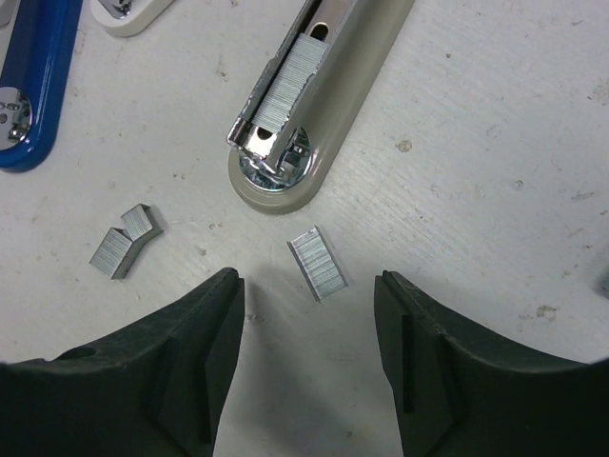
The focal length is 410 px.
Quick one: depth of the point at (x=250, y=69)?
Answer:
6.8 in
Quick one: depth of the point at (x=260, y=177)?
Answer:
6.2 in
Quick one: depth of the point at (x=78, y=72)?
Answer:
7.4 in
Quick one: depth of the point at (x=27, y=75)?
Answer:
7.0 in
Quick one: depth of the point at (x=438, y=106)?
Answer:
6.1 in
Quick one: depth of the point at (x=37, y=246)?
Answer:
7.2 in
